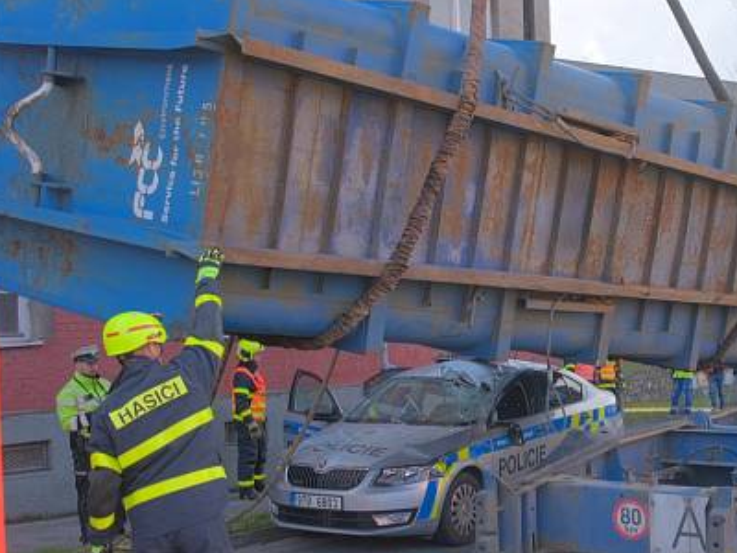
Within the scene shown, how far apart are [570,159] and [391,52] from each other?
4.79 ft

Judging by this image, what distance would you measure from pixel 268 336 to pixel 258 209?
73 cm

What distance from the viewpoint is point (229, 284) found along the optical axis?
5580 mm

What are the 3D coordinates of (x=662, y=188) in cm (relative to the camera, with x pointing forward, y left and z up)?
(752, -187, 56)

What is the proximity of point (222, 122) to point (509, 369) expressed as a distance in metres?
5.99

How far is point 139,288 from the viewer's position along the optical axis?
18.6 feet

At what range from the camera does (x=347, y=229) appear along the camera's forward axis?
597 cm

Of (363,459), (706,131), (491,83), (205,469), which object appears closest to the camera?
(205,469)

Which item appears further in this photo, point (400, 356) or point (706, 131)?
point (400, 356)

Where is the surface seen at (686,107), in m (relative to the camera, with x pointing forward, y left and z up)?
(7.68, -2.07, 1.10)

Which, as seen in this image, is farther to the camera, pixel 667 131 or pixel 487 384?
pixel 487 384

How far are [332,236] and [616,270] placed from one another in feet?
7.27

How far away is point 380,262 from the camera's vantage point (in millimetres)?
6017

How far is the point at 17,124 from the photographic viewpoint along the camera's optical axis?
6.06 m

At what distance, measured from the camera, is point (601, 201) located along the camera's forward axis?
714cm

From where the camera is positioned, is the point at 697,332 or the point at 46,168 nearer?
the point at 46,168

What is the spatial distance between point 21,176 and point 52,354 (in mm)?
6220

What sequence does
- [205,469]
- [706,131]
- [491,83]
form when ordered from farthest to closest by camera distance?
1. [706,131]
2. [491,83]
3. [205,469]

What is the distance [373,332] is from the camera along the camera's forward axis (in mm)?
6159

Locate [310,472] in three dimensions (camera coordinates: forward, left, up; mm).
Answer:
(9884, 472, -1614)

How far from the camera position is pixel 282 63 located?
17.8 ft

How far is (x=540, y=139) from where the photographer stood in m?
6.67

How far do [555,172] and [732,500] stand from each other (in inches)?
93.0
